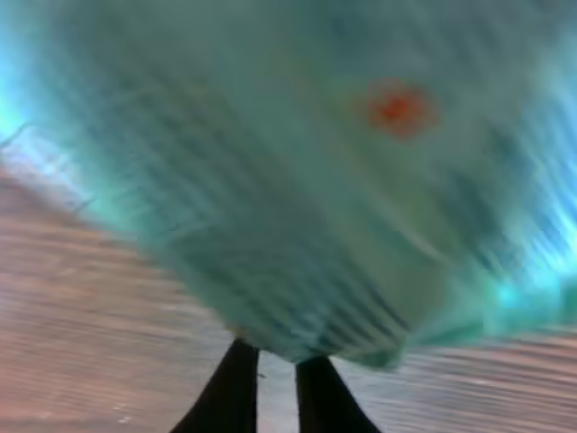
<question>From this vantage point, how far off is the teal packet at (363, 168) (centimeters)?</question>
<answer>about 7.1 cm</answer>
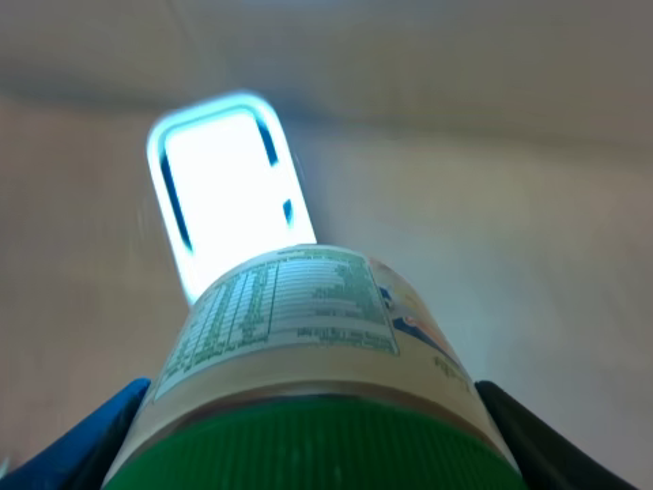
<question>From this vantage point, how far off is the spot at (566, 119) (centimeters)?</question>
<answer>about 28.8 cm</answer>
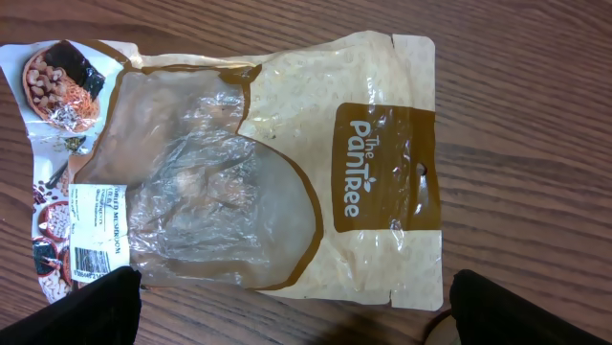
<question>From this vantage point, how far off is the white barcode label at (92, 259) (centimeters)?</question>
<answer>about 15.2 cm</answer>
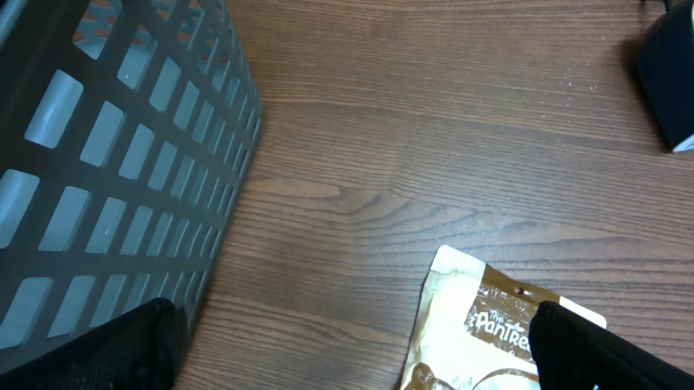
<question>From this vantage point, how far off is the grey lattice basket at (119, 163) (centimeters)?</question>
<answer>about 16.5 cm</answer>
